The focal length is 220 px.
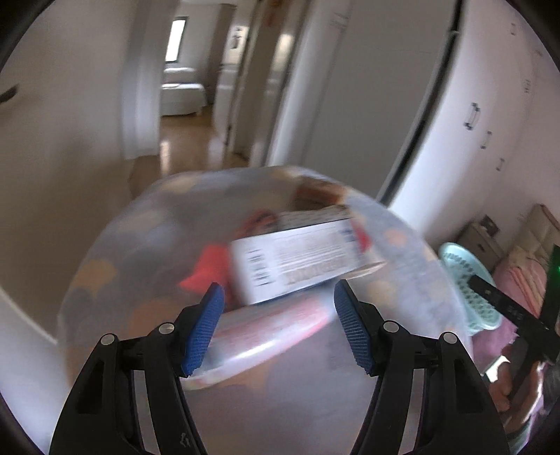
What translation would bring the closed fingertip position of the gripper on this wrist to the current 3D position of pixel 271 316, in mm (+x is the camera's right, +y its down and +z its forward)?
(-6, 31, 27)

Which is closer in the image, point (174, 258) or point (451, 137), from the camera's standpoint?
point (174, 258)

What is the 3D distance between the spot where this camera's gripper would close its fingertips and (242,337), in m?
0.050

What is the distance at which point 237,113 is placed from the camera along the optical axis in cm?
190.0

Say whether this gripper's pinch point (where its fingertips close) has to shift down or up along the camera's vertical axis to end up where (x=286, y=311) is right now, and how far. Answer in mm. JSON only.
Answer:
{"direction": "down", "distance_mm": 30}

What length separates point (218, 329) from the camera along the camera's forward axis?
139mm

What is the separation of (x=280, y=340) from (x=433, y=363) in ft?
0.393

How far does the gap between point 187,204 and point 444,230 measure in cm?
173.4

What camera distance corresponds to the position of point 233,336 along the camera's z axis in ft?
0.452

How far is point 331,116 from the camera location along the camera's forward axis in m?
0.882

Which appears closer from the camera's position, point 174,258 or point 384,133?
point 174,258

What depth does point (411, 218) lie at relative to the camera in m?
0.878

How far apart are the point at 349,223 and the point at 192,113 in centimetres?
378.5

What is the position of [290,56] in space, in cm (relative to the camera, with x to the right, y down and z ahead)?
(5.0, -80.1, 75.0)

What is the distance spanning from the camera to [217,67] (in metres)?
3.288

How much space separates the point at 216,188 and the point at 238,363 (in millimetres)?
258

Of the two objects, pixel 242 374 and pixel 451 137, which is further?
pixel 451 137

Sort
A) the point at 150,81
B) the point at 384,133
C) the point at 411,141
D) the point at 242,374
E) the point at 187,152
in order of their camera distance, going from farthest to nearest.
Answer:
the point at 187,152
the point at 150,81
the point at 384,133
the point at 411,141
the point at 242,374

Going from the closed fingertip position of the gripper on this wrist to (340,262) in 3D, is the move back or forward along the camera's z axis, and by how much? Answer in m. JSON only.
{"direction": "forward", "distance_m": 0.072}

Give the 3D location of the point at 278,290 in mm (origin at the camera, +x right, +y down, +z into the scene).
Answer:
(-1, 49, 172)

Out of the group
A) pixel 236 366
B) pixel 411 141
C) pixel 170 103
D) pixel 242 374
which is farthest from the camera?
pixel 170 103

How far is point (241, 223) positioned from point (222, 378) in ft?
0.640

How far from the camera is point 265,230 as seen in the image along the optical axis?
256mm

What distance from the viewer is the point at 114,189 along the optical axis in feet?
2.565

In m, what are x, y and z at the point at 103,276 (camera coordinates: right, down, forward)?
(-0.193, 0.049, 0.173)

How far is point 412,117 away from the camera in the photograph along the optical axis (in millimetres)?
514

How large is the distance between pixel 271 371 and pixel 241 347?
5.5 cm
